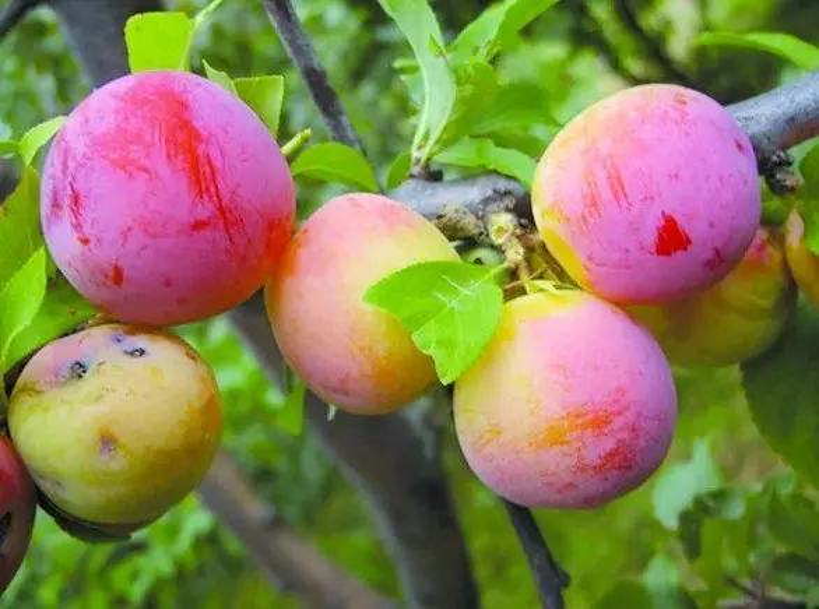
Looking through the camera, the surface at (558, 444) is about 32.1cm away.
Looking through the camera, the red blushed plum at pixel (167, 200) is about 31.1cm away.
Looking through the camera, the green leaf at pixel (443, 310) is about 32.1cm away.
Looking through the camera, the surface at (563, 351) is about 32.1cm away.
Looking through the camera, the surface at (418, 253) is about 33.5cm away.
